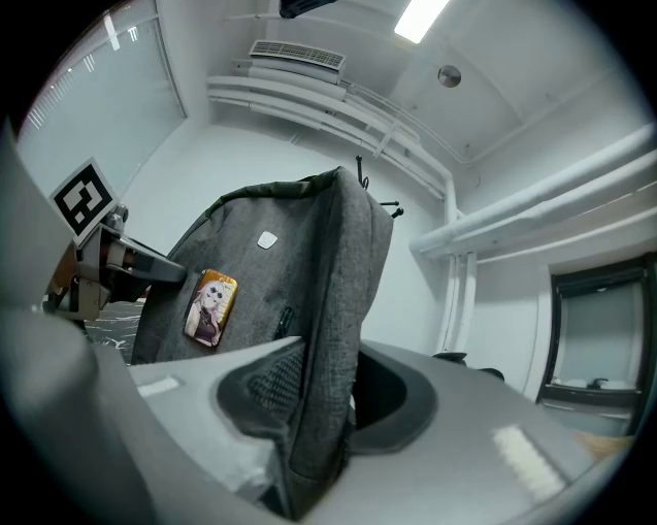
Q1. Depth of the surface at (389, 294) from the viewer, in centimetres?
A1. 136.7 cm.

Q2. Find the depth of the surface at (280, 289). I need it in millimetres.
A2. 141 mm.

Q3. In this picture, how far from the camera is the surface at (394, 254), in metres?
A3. 1.459 m.

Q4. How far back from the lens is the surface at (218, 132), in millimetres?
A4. 1208 mm.

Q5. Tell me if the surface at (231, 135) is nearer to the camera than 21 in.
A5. No.

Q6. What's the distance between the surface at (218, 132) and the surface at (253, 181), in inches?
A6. 36.0 in.

